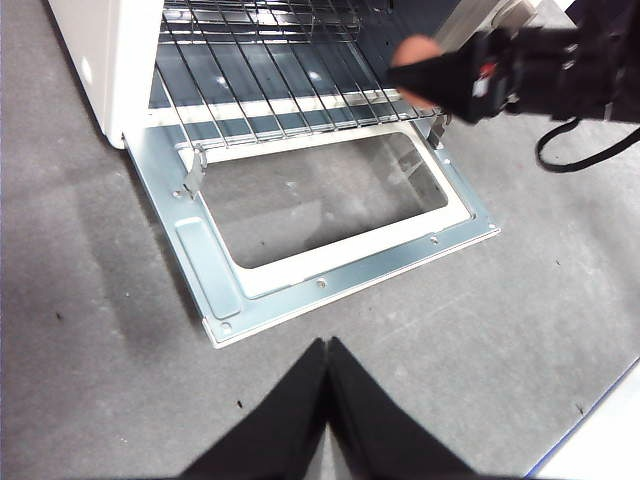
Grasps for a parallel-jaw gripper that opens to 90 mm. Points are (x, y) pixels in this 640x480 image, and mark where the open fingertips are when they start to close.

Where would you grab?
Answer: [[171, 181], [212, 179]]

